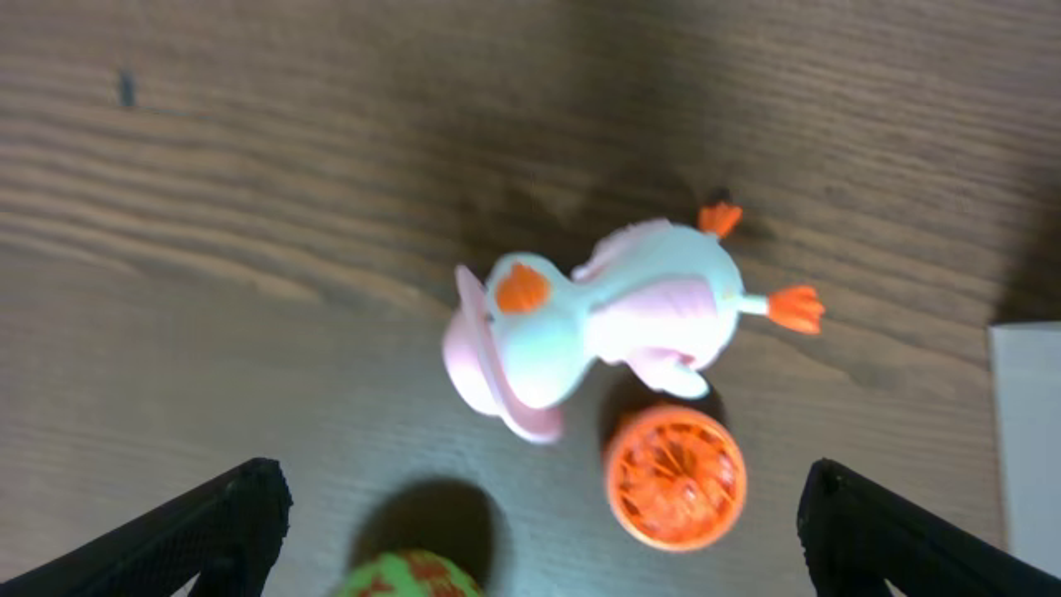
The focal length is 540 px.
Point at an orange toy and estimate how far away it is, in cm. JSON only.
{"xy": [675, 475], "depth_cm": 19.7}
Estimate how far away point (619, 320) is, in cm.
17.7
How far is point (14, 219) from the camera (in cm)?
21.7
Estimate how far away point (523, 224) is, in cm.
22.2
